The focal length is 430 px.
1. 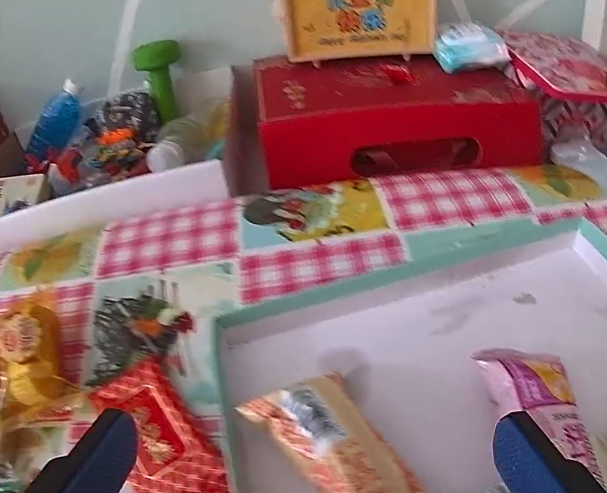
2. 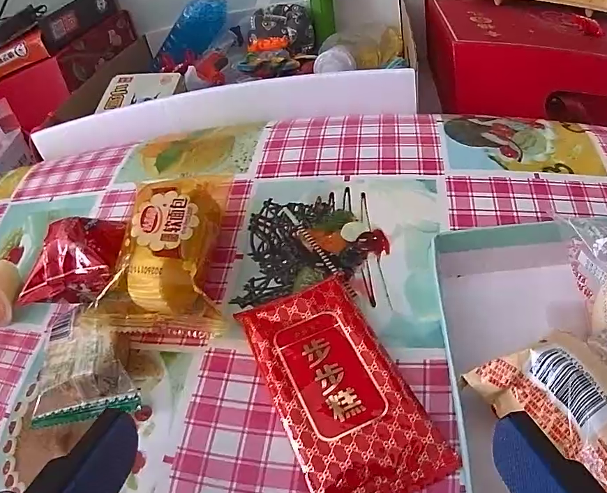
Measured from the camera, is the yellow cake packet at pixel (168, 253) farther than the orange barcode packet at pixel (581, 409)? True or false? True
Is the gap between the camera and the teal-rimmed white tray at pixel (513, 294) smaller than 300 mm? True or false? True
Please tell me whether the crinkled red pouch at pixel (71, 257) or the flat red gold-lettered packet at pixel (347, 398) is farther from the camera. The crinkled red pouch
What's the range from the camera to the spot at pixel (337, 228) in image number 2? 251 mm
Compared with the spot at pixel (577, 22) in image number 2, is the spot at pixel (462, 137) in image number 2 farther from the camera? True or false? False
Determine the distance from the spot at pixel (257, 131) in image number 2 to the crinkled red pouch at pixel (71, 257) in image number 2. 173 mm
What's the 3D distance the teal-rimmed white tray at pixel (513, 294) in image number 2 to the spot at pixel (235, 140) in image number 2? 226 mm
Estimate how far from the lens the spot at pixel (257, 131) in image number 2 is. 325 mm
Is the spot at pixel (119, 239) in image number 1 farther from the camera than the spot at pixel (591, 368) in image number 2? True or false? True
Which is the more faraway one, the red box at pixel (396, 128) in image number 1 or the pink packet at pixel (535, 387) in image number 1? The red box
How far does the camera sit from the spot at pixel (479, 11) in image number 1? 591 mm
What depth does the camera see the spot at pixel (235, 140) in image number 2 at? 320 mm
